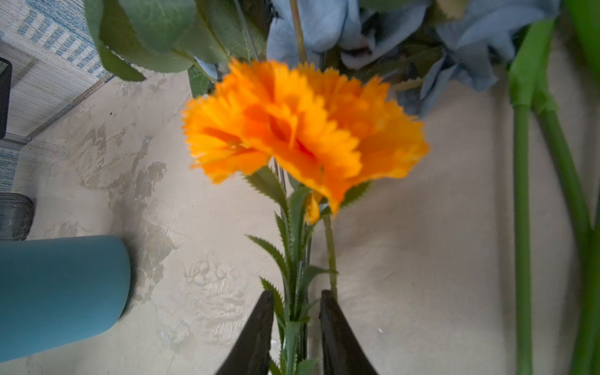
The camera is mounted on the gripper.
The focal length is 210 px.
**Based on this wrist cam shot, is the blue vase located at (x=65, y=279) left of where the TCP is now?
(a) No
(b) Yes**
b

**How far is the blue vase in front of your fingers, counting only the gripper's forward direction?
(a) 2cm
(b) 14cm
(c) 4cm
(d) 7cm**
d

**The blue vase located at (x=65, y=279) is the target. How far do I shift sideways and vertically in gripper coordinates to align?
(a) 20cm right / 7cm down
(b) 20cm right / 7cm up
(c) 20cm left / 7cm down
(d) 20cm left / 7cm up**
c

